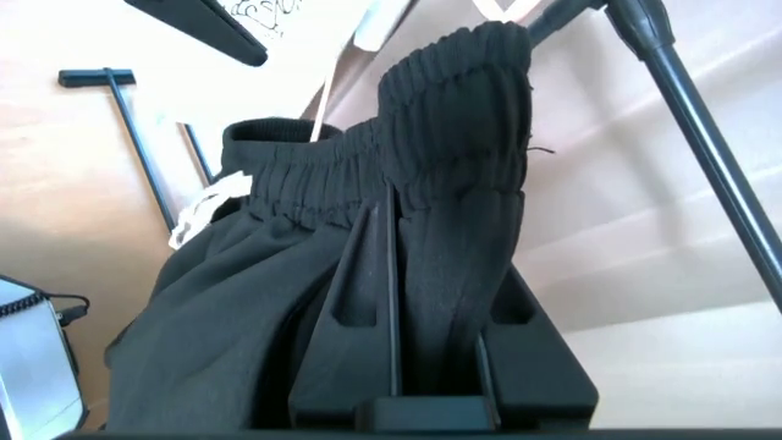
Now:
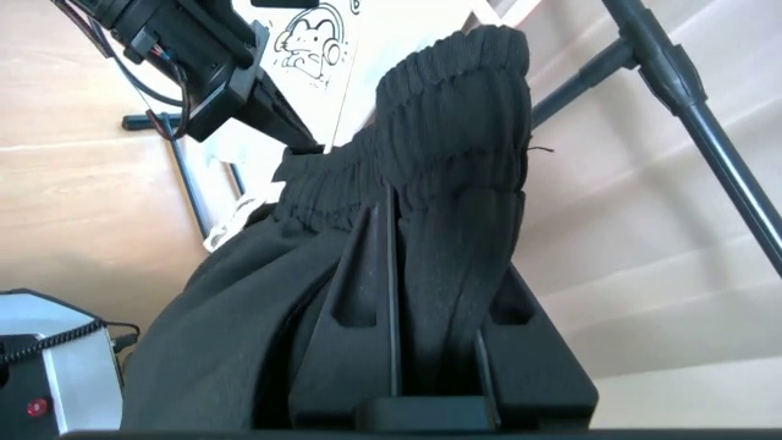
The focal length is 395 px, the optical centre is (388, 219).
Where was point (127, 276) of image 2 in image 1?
[75, 246]
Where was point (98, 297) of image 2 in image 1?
[39, 268]
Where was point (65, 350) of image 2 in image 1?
[3, 324]
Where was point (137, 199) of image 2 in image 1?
[81, 164]
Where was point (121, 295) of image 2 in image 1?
[69, 266]
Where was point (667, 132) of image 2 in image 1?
[632, 85]
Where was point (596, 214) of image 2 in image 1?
[561, 172]
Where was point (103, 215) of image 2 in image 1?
[42, 181]
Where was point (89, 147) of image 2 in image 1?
[20, 105]
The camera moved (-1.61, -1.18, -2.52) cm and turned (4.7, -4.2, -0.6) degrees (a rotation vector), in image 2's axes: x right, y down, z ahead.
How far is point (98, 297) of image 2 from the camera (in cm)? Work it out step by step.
Same point in image 1: (39, 268)
Lens distortion: too large to triangulate
Estimated depth: about 103.5 cm
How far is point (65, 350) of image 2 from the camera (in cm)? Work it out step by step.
Same point in image 1: (3, 324)
Lens distortion: too large to triangulate
Estimated depth: about 76.4 cm
